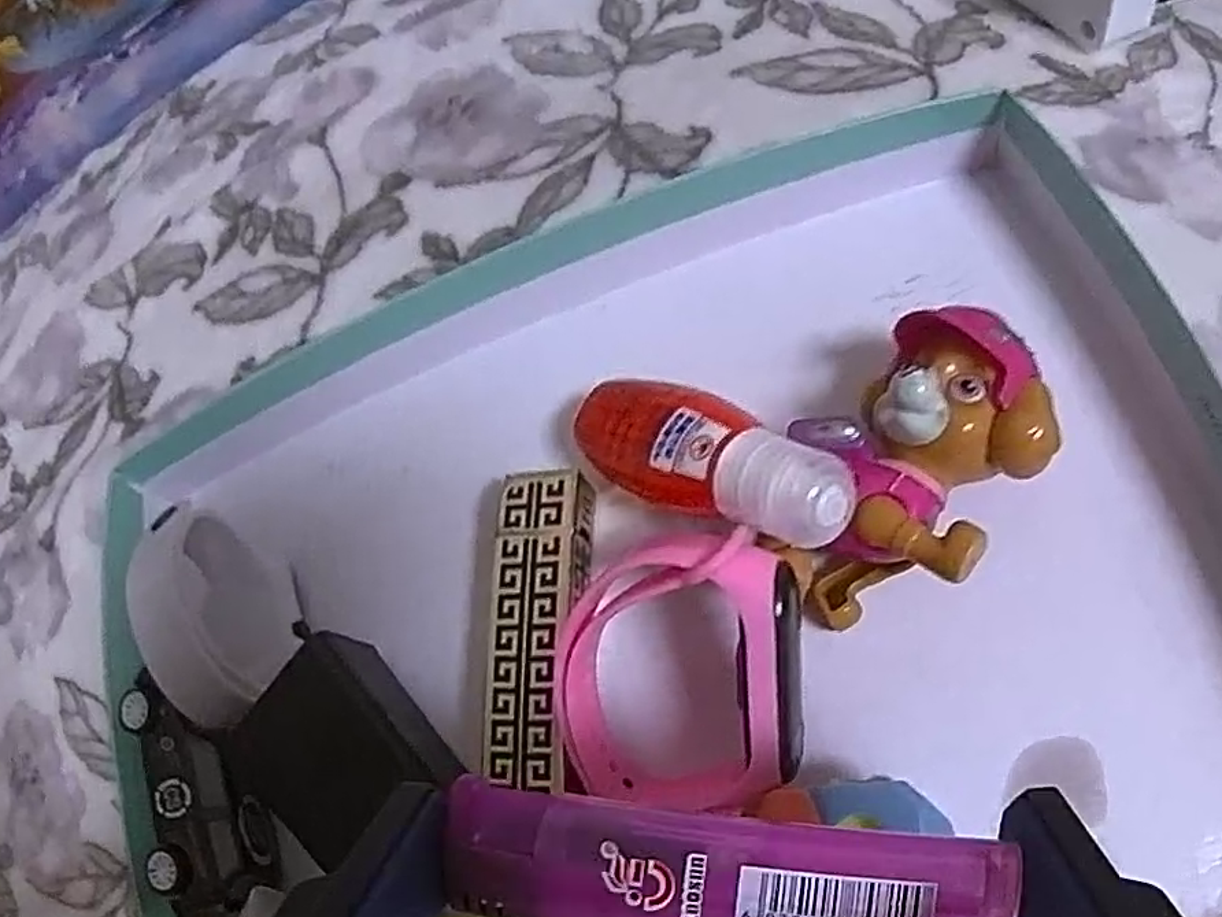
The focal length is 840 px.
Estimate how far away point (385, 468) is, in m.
0.225
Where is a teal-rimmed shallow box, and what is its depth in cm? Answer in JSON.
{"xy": [1148, 612], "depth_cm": 18.0}
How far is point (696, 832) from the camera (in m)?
0.101
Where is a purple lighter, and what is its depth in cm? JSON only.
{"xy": [706, 883], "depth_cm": 9.9}
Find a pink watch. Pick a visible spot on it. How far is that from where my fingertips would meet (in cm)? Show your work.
Where the fingertips would meet: pixel (724, 797), depth ≈ 12.9 cm
Pink watch: pixel (737, 568), depth ≈ 15.4 cm
Ahead = object depth - fingertip depth = 15.4 - 12.9 = 2.5 cm
Right of the fingertips ≈ 0.3 cm
Down from the fingertips ≈ -3.6 cm
Distance = √(ahead² + right² + down²) = √(2.5² + 0.3² + (-3.6)²) = 4.4 cm
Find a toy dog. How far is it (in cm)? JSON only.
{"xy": [958, 407], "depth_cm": 16.7}
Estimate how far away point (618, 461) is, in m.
0.185
